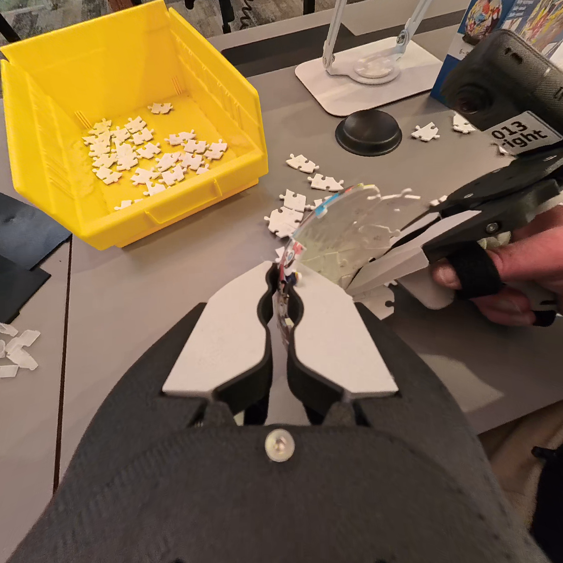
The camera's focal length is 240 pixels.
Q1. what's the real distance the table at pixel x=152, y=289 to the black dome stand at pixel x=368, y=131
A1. 34 cm

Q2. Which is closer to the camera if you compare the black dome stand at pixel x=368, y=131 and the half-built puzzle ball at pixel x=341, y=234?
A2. the half-built puzzle ball

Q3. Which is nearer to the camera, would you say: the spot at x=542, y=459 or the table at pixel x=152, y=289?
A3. the spot at x=542, y=459

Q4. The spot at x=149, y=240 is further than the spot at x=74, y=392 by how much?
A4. 7 cm

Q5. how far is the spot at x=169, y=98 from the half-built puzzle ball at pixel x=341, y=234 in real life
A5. 43 cm

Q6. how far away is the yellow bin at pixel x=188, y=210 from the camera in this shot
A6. 26 cm

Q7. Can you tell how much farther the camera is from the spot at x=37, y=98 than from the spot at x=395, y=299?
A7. 6 cm

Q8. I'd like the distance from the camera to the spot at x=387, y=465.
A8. 5 cm

